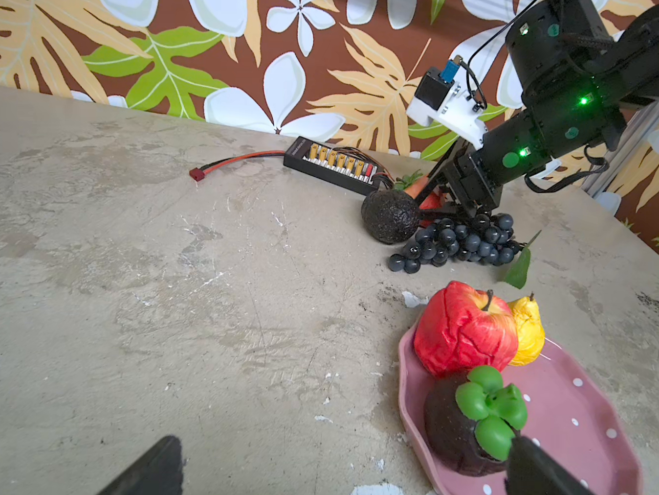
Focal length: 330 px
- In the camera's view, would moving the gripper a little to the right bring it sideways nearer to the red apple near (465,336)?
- yes
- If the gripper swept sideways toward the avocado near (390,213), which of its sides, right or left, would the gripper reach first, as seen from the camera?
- left
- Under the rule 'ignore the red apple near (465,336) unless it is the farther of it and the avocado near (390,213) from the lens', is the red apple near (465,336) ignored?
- yes
